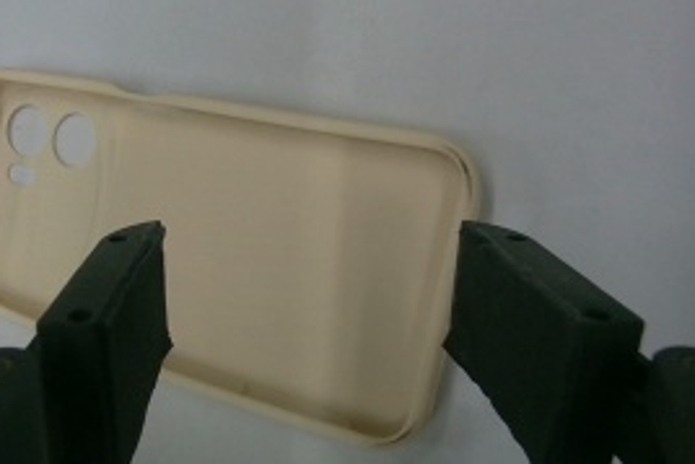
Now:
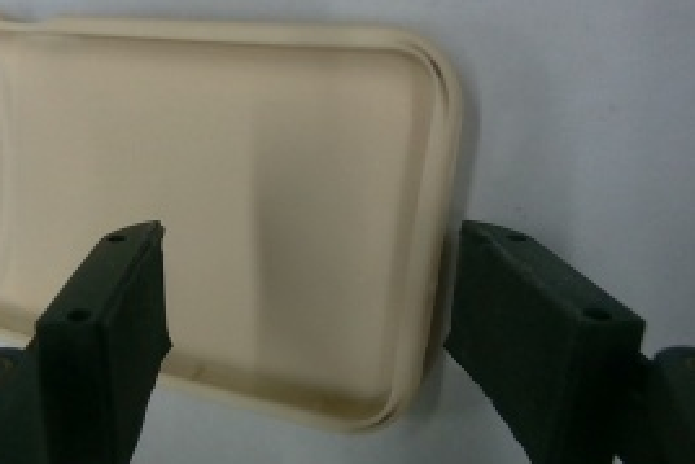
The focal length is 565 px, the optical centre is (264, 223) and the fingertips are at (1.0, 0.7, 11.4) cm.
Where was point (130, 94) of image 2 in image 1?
[216, 158]
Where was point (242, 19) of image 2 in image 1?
[314, 112]
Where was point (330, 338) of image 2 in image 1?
[361, 366]
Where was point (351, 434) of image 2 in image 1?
[373, 449]
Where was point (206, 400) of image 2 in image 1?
[250, 414]
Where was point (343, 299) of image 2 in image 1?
[374, 335]
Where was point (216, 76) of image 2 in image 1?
[289, 153]
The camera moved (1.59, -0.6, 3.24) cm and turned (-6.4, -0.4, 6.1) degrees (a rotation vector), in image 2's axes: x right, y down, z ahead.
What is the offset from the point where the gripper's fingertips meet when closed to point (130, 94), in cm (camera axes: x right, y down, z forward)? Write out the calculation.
Match in image 1: (216, 158)
Lens distortion: small
Corrected for the turn = (216, 158) rotated by (6.4, 0.4, -6.1) degrees = (209, 99)
Disparity in x = 209 − 130 = 79 px
Pixels from centre = 209 − 264 = -55 px
Depth = (focal length × move right − pixels from centre × move ahead) / disparity = (565 × 1.59 − (-55) × 3.24) / 79 = (898.35 − (-178.2)) / 79 = 1076.55 / 79 = 13.6 cm
Right of the camera = (x − centre x) × depth / focal length = (130 − 264) × 13.6 / 565 = -3.2 cm
Down from the camera = (y − centre y) × depth / focal length = (94 − 223) × 13.6 / 565 = -3.1 cm
Offset = (right, down, depth) − fingertips = (-3.2, -3.1, 13.6) − (1.0, 0.7, 11.4) = (-4.2, -3.8, 2.2) cm
If I closed now, would that point be between the fingertips? no
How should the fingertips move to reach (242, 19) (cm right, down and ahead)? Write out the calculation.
Match in image 1: (314, 112)
Lens distortion: small
Corrected for the turn = (314, 112) rotated by (6.4, 0.4, -6.1) degrees = (304, 40)
Disparity in x = 304 − 242 = 62 px
Pixels from centre = 304 − 264 = 40 px
Depth = (focal length × move right − pixels from centre × move ahead) / disparity = (565 × 1.59 − 40 × 3.24) / 62 = (898.35 − 129.6) / 62 = 768.75 / 62 = 12.4 cm
Right of the camera = (x − centre x) × depth / focal length = (242 − 264) × 12.4 / 565 = -0.5 cm
Down from the camera = (y − centre y) × depth / focal length = (19 − 223) × 12.4 / 565 = -4.5 cm
Offset = (right, down, depth) − fingertips = (-0.5, -4.5, 12.4) − (1.0, 0.7, 11.4) = (-1.5, -5.2, 1.0) cm
If I closed now, would that point be between the fingertips? no
